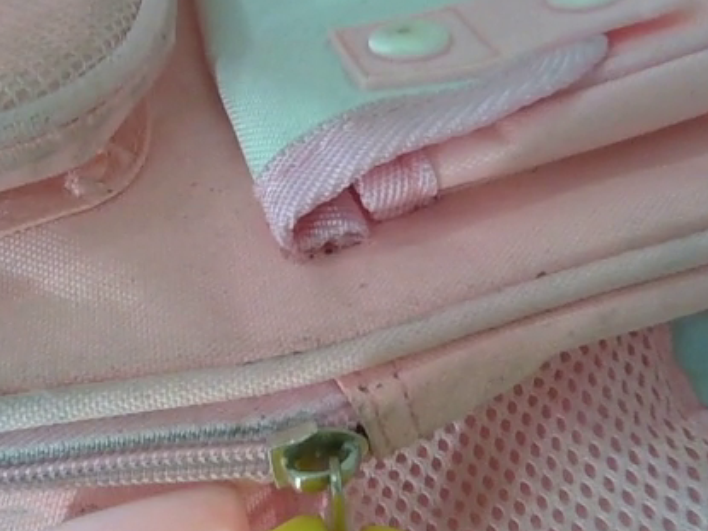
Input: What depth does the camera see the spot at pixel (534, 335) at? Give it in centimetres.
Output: The spot at pixel (534, 335) lies at roughly 10.0 cm from the camera.
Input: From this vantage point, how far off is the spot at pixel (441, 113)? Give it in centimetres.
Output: The camera sees the spot at pixel (441, 113) at a depth of 10.2 cm.
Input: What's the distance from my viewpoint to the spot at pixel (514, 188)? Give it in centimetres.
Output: The camera sees the spot at pixel (514, 188) at a depth of 11.1 cm.
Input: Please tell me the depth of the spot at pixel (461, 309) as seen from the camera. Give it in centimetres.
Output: The camera is separated from the spot at pixel (461, 309) by 9.8 cm.
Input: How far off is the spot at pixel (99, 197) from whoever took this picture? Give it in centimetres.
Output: The spot at pixel (99, 197) lies at roughly 11.0 cm from the camera.
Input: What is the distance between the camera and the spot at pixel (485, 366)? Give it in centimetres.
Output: The spot at pixel (485, 366) sits 9.9 cm from the camera.
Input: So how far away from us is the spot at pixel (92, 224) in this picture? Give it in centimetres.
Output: From the lens, the spot at pixel (92, 224) is about 10.9 cm away.
